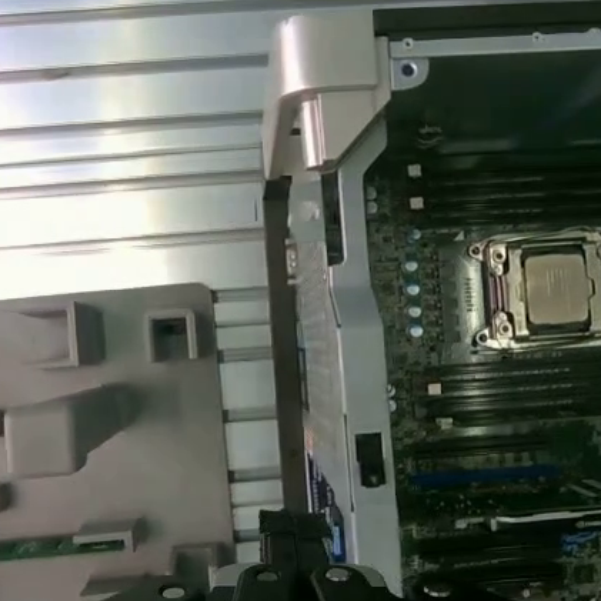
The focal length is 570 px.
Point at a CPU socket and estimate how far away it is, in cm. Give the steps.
Location: (548, 280)
Edge pixels: (545, 232), (554, 348)
Apparent span = sqrt((554 - 545)^2 + (348 - 232)^2) = 116 px
True span: about 7.4 cm
Distance from the camera = focal length * true span / apparent span = 570 * 7.4 / 116 = 36.4 cm
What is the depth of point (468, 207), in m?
0.361
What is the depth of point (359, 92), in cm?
21.3
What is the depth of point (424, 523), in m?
0.352
